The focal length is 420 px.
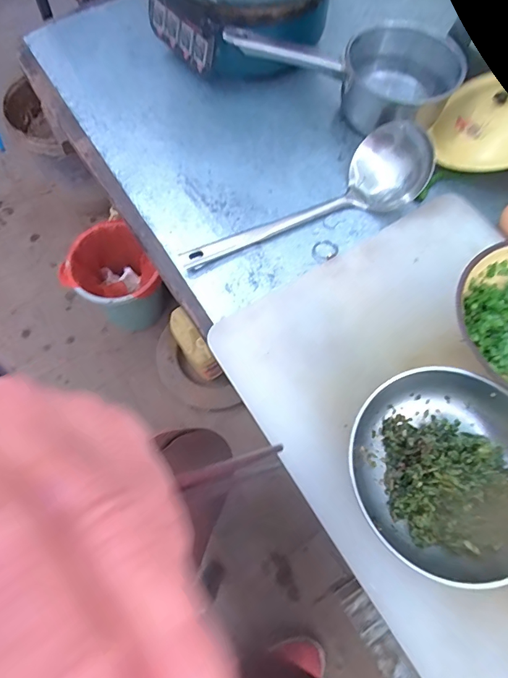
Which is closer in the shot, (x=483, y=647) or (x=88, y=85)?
(x=483, y=647)

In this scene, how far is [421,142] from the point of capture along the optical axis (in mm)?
516

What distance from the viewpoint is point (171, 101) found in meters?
0.664

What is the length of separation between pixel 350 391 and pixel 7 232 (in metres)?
1.289

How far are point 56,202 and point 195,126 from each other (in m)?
0.884

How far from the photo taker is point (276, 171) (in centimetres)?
61.3

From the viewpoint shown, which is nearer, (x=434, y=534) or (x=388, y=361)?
(x=434, y=534)

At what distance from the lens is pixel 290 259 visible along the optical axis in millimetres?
549

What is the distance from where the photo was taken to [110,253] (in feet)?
3.595

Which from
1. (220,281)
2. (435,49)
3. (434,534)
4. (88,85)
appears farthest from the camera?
(88,85)

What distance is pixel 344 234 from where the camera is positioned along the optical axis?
0.563m

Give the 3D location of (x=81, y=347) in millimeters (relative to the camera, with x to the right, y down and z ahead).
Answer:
(-496, 26, 1217)

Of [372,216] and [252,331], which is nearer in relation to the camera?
[252,331]

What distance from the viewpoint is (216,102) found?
2.168ft

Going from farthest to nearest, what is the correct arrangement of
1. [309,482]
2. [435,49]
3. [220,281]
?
[435,49] > [220,281] > [309,482]

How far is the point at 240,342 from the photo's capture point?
1.606ft

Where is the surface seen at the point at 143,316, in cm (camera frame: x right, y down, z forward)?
(-31.5, -6.4, 120.8)

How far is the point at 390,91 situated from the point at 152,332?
0.839m

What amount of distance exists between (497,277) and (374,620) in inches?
34.03

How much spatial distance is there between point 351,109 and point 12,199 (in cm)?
119.1

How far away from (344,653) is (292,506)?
0.323 meters

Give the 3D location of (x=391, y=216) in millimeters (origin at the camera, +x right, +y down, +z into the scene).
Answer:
(187, -166, 573)

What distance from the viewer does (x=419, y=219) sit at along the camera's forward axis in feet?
1.848
